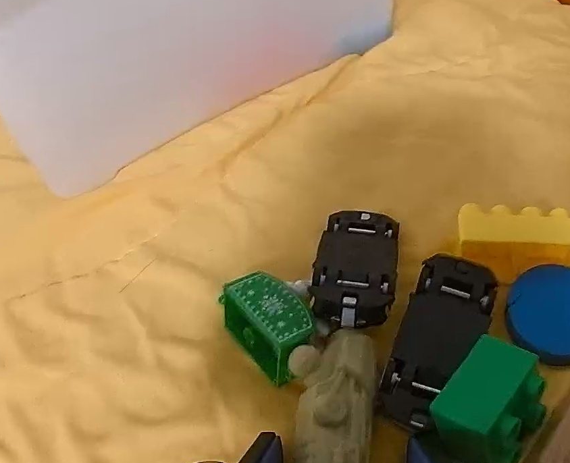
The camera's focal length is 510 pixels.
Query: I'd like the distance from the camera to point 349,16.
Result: 291 mm.
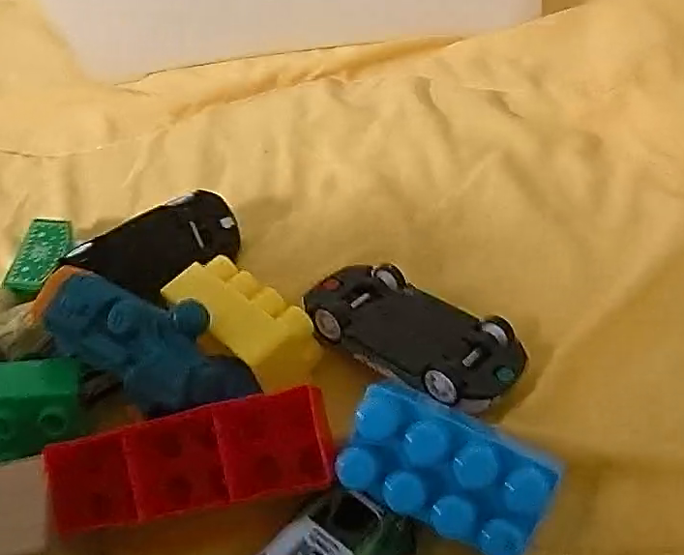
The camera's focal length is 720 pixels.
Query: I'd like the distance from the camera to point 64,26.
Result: 346 mm.
